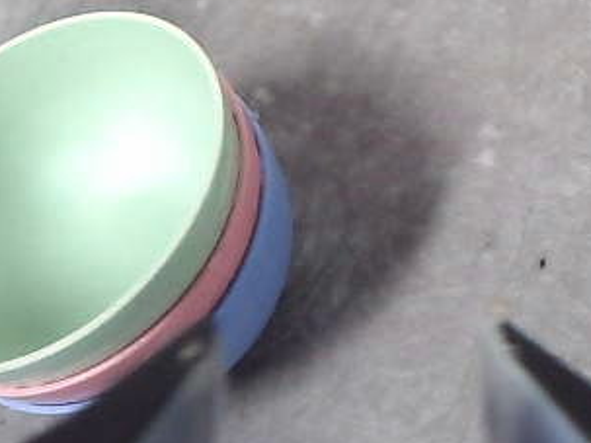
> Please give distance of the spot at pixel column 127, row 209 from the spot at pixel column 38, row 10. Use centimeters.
I'd say 21.1 centimeters.
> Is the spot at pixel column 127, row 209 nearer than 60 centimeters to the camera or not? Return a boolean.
True
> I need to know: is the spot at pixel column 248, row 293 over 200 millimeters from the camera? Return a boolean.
True
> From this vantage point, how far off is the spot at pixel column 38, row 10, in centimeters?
The camera is 56.4 centimeters from the spot at pixel column 38, row 10.
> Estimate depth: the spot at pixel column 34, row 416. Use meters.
Its depth is about 0.423 meters.
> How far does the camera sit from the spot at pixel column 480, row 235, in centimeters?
Looks like 36.3 centimeters.
